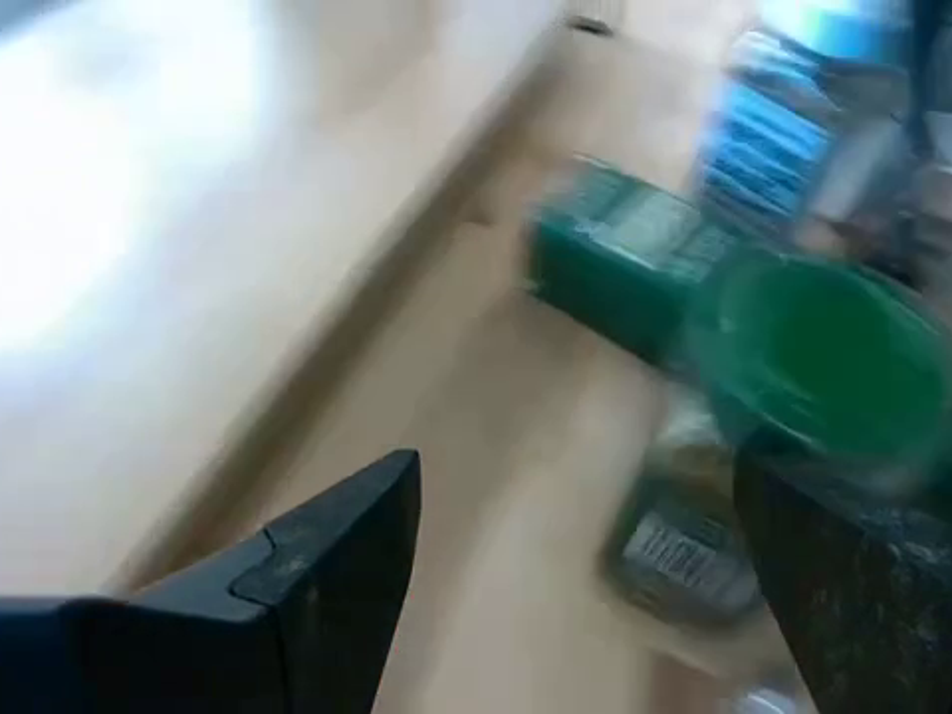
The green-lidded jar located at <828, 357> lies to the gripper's right.
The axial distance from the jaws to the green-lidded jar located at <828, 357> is 1 centimeter.
